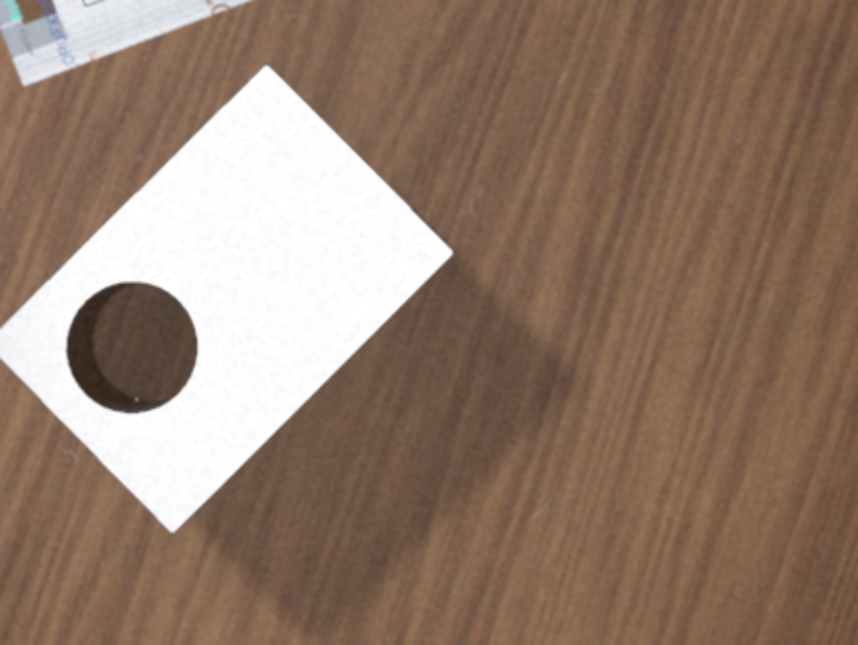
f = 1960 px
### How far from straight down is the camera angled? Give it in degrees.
3

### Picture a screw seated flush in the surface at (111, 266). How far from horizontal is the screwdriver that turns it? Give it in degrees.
90

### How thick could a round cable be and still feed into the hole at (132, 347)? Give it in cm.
3

